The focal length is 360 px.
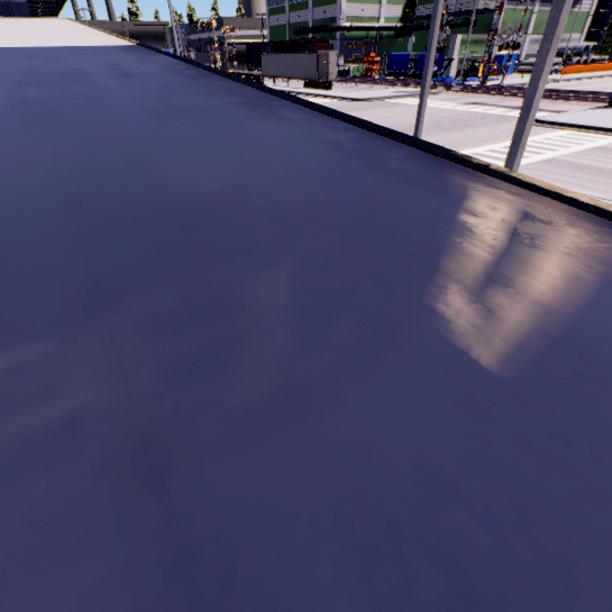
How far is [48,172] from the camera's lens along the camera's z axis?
3.90 feet

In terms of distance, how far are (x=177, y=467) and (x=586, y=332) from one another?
0.73 metres

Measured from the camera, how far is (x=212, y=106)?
2.06 m

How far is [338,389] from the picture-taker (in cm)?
55

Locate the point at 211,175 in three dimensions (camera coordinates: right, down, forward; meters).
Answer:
(-0.32, -0.44, 1.22)

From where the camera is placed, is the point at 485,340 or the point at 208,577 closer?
the point at 208,577

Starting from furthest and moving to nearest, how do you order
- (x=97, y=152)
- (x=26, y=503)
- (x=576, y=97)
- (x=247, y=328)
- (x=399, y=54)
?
(x=399, y=54) → (x=576, y=97) → (x=97, y=152) → (x=247, y=328) → (x=26, y=503)

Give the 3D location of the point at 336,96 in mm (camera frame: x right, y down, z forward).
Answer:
(2799, -19826, 34537)

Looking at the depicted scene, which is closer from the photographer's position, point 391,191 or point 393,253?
point 393,253

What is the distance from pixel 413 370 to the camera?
0.59 m

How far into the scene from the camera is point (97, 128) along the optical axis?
1.62 meters

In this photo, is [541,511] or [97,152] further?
[97,152]

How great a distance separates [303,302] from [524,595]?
509mm

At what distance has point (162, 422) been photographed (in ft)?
1.60

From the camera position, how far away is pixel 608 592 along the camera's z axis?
0.37 metres

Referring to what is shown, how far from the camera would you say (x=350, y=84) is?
46.7m

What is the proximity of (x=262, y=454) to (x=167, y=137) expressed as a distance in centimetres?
152

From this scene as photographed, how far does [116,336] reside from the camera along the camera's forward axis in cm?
61

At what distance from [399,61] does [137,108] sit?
59337 mm

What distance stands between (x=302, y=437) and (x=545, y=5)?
267 ft

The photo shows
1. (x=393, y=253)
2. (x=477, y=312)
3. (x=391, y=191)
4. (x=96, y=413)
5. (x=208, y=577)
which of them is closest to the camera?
(x=208, y=577)

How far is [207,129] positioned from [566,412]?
67.5 inches

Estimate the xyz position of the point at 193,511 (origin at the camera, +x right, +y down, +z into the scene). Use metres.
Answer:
(-0.13, 0.24, 0.40)
